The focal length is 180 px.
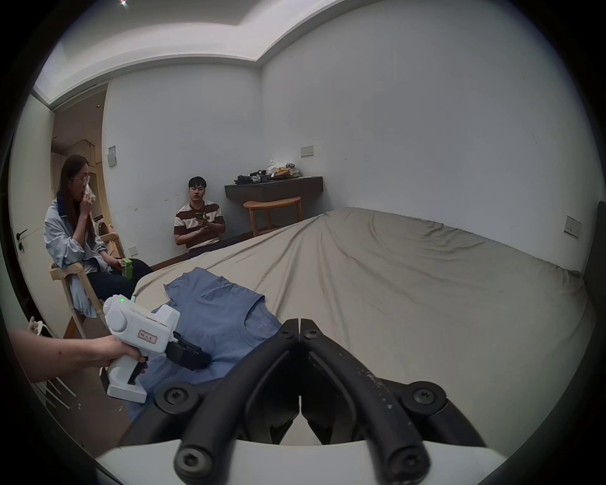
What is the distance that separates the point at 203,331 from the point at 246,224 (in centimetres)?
189.2

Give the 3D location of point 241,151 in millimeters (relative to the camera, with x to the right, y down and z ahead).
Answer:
(-729, -1087, 1859)

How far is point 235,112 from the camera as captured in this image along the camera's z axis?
5.476ft

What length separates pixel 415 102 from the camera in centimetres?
73.2

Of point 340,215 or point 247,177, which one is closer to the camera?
point 340,215

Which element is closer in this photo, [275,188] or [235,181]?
[275,188]

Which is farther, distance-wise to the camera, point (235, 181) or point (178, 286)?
point (235, 181)

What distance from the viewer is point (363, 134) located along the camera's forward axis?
1.094 meters

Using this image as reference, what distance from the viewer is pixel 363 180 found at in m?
1.243

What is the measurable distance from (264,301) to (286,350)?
0.412 m

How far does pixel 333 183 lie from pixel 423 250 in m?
1.021

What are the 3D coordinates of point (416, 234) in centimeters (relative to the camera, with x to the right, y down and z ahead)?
(57.3, -4.3, 79.0)

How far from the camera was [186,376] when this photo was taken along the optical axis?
0.241m

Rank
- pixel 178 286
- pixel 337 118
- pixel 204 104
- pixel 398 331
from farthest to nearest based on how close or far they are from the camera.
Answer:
pixel 204 104 → pixel 337 118 → pixel 178 286 → pixel 398 331

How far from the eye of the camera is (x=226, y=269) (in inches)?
24.92

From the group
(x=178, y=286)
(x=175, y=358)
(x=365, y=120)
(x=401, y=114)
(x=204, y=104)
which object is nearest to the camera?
(x=175, y=358)

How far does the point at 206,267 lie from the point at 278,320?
43.0 centimetres

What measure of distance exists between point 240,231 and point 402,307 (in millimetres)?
2026

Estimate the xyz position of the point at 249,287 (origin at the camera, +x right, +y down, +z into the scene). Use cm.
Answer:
(-16.5, 13.6, 52.5)

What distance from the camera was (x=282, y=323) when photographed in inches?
15.25

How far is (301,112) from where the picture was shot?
143.3cm

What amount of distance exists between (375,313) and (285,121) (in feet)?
6.415

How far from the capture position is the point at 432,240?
71.8 centimetres
